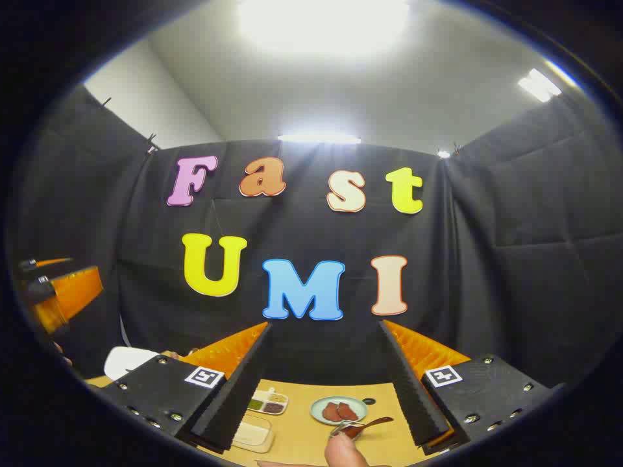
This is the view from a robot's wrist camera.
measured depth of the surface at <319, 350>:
0.771 m
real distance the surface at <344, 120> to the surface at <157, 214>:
2.423 m
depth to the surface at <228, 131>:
2.582 m
